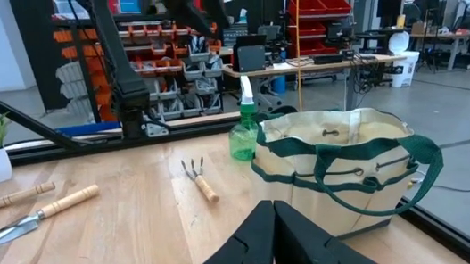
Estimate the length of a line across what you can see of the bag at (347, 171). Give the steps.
Physical size ≈ 14.8 cm
Endpoints: (344, 112), (350, 231)
Apparent size = sqrt((350 - 344)^2 + (231 - 112)^2) = 119 px
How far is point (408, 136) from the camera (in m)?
0.285
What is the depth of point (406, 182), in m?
0.305
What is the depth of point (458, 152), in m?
2.472
